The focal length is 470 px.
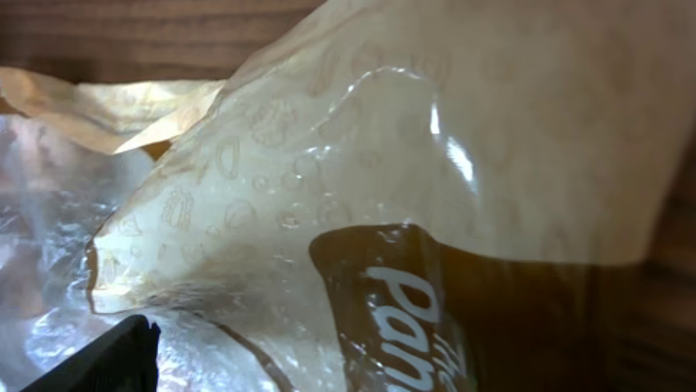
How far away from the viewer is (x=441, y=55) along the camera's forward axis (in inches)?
3.00

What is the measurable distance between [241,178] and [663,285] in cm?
7.9

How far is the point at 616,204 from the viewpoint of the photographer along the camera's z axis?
7.9 centimetres

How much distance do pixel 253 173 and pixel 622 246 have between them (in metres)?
0.068

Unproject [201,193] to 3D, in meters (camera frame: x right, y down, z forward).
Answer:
(-0.030, -0.001, 0.096)

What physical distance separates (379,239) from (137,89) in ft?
0.281

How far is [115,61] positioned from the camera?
0.431 ft

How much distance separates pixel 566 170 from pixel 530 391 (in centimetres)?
3.8

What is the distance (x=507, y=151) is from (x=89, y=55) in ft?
0.409

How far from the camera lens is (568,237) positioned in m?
0.080

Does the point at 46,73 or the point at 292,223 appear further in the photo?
the point at 46,73

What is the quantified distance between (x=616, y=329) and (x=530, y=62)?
0.171 feet

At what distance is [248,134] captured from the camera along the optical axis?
0.298 feet

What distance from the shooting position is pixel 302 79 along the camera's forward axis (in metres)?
0.087

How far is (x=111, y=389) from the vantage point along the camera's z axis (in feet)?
0.252

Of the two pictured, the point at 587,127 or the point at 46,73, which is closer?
the point at 587,127

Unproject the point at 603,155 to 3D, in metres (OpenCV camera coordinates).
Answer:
(0.042, -0.007, 0.077)

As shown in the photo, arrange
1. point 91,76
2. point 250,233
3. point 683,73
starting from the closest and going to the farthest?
point 683,73
point 250,233
point 91,76

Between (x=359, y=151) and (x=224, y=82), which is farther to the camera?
(x=224, y=82)

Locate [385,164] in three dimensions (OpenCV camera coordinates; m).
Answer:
(0.007, -0.006, 0.082)

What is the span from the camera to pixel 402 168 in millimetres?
81

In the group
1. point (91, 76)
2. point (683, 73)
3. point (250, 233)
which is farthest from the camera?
point (91, 76)

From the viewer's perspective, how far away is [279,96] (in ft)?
0.291
